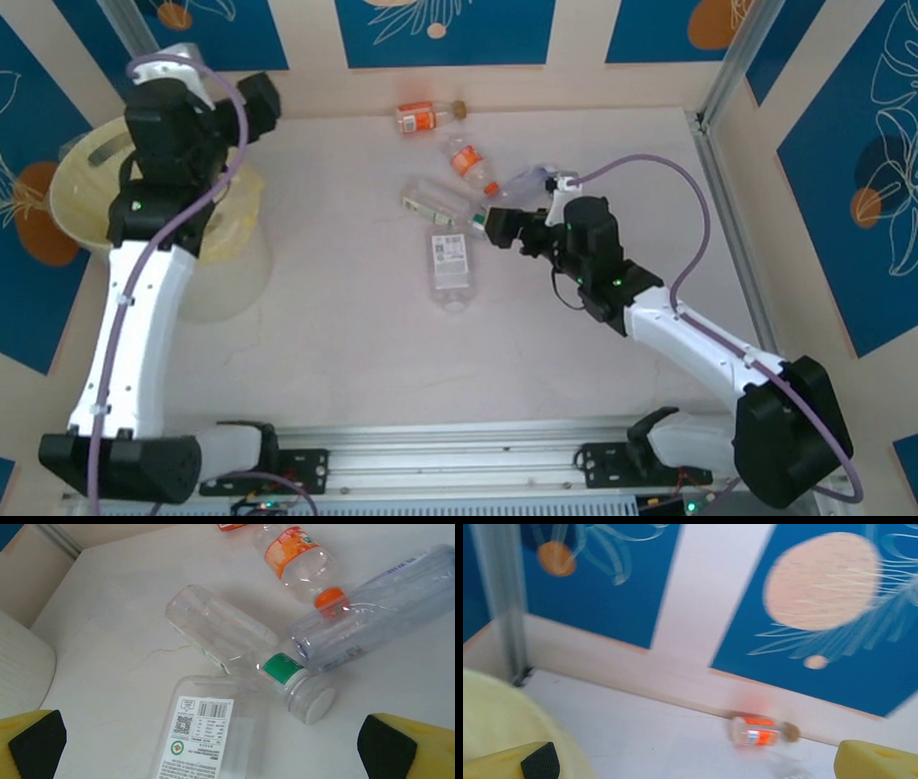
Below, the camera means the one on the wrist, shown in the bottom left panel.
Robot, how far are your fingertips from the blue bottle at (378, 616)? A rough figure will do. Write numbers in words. Twenty-four centimetres.
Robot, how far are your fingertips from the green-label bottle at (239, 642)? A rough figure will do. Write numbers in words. Twenty-one centimetres.
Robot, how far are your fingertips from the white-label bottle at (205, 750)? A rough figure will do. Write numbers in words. Eighteen centimetres.
